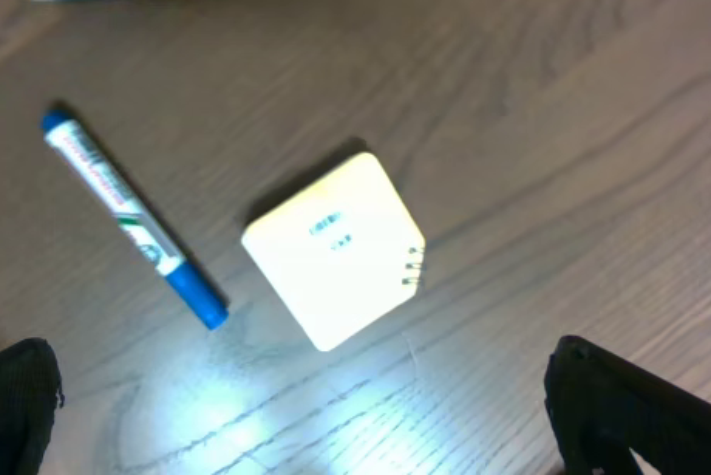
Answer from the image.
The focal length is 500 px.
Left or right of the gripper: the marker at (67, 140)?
Left.
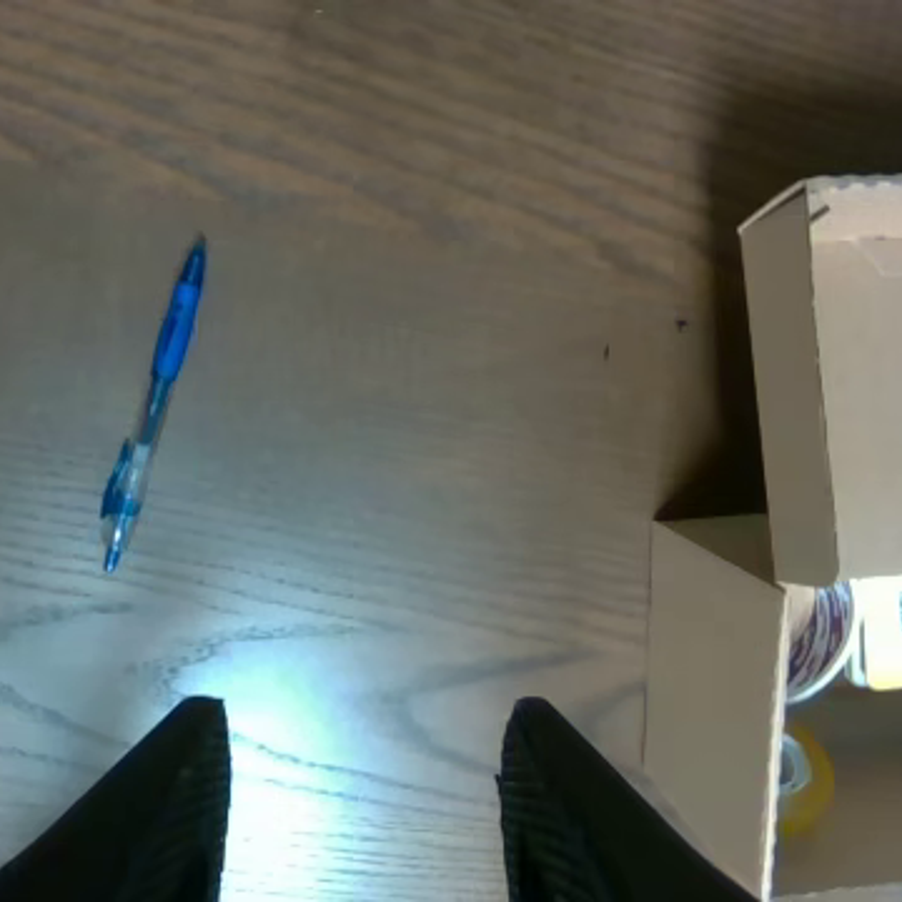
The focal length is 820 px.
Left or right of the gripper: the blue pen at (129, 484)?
Left.
